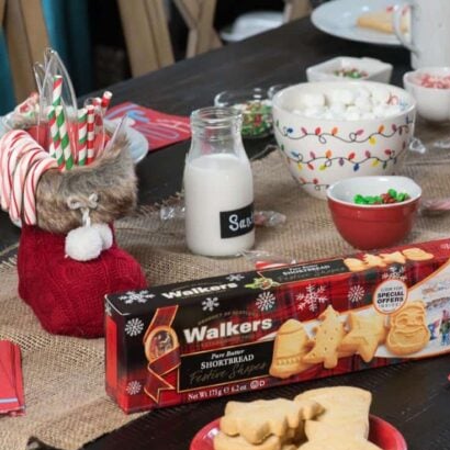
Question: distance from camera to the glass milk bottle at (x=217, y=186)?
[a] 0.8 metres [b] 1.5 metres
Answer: [b] 1.5 metres

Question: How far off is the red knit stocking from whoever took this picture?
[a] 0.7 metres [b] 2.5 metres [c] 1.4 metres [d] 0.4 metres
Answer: [c] 1.4 metres

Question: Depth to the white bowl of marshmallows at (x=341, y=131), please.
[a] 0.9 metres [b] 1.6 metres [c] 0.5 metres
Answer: [b] 1.6 metres

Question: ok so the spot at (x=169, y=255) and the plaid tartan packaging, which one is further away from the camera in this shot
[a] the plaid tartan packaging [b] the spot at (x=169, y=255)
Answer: [b] the spot at (x=169, y=255)

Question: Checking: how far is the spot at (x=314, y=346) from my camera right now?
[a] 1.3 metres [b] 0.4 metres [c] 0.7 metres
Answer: [a] 1.3 metres

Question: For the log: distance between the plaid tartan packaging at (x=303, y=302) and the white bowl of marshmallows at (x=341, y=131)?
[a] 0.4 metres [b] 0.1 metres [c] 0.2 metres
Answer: [a] 0.4 metres

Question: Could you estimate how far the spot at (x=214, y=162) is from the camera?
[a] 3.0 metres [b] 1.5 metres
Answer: [b] 1.5 metres

